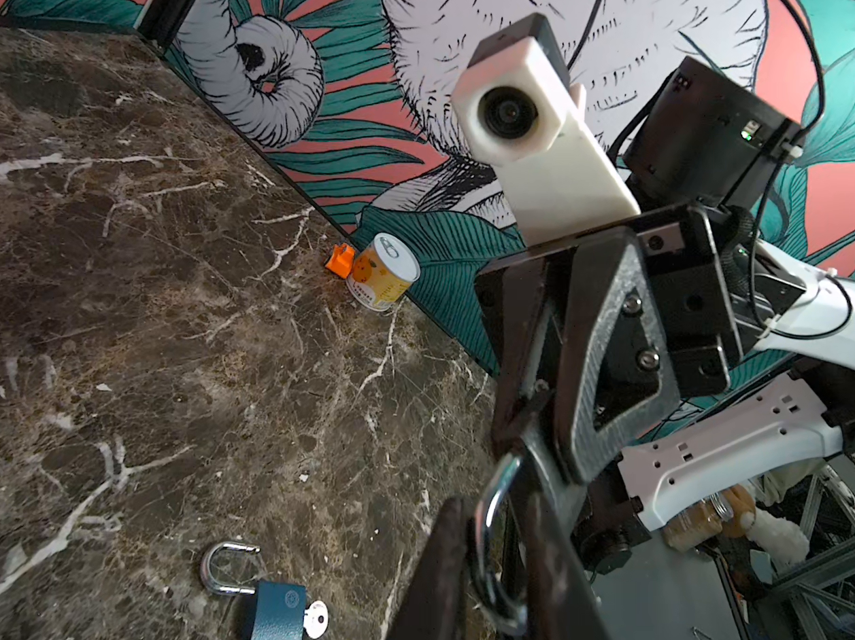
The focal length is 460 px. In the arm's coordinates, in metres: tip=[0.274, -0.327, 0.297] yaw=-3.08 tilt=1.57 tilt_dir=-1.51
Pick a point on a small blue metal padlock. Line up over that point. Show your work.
Small blue metal padlock: at (277, 602)
Where the gripper would land: (488, 522)
Gap right in the picture ≈ 0.056 m (measured in the arm's xy plane; from this camera angle, the point appears left of the landing spot)
Gap up in the picture ≈ 0.115 m (measured in the arm's xy plane; from this camera angle, the point appears below the landing spot)
Picture right, in the arm's axes = (cos(yaw), sin(yaw)) = (cos(-3.08), sin(-3.08)) = (-0.998, -0.062)
Picture up, in the arm's axes = (-sin(yaw), cos(yaw)) = (0.062, -0.998)
Move = gap right × picture right + gap up × picture up = 0.056 × (-0.998, -0.062) + 0.115 × (0.062, -0.998) = (-0.049, -0.118) m
Goal = tip + move = (0.274, -0.327) + (-0.049, -0.118) = (0.225, -0.445) m
Length of the move = √((-0.049)² + (-0.118)²) = 0.128 m
Lined up before moving (within 0.02 m)? 0.128 ≥ 0.02, so no
